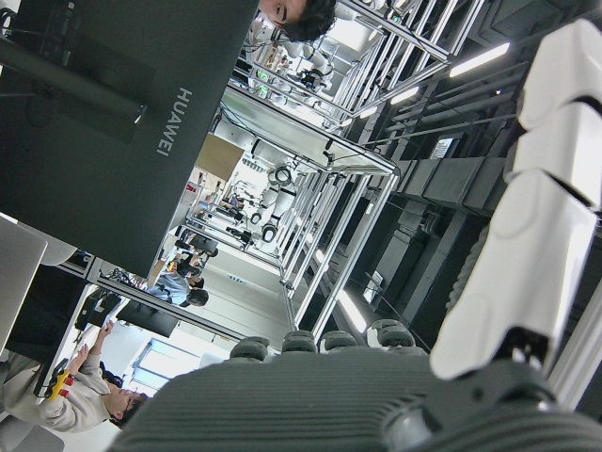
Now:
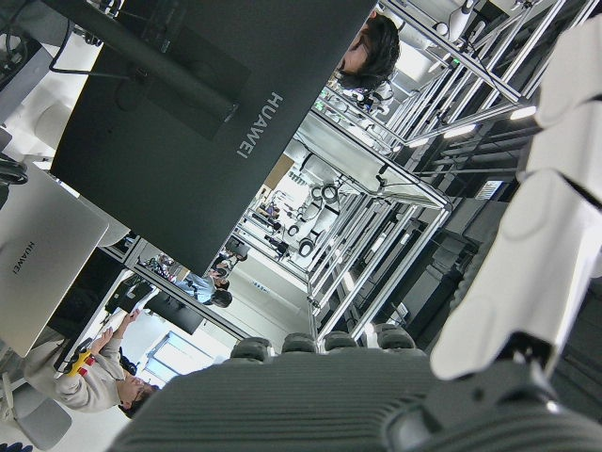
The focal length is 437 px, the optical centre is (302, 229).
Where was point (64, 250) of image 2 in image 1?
[6, 275]
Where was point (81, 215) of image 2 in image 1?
[17, 237]
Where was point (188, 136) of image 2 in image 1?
[106, 142]
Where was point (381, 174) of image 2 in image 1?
[327, 150]
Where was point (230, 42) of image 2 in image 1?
[130, 45]
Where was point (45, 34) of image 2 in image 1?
out of view
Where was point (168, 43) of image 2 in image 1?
[69, 54]
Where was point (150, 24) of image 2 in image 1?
[46, 38]
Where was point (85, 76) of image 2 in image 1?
out of view
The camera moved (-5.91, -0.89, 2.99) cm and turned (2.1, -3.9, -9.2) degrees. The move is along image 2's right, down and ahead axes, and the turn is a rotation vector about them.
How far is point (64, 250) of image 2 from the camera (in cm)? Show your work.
Match in image 1: (6, 275)
Lens distortion: small
Without the rotation = (6, 275) rotated by (-2.1, 3.9, 9.2) degrees = (42, 245)
Shift in x = 42 − 64 = -22 px
Pixels from centre = 42 − 302 = -260 px
Depth = (focal length × move right − pixels from centre × move ahead) ÷ shift = (437 × (-5.91) − (-260) × 2.99) ÷ (-22) = (-2582.67 − (-777.4)) ÷ (-22) = -1805.27 ÷ (-22) = 82.1 cm
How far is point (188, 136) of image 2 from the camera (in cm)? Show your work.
Match in image 1: (106, 142)
Lens distortion: small
Without the rotation = (106, 142) rotated by (-2.1, 3.9, 9.2) degrees = (156, 134)
Shift in x = 156 − 188 = -32 px
Pixels from centre = 156 − 302 = -146 px
Depth = (focal length × move right − pixels from centre × move ahead) ÷ shift = (437 × (-5.91) − (-146) × 2.99) ÷ (-32) = (-2582.67 − (-436.54)) ÷ (-32) = -2146.13 ÷ (-32) = 67.1 cm
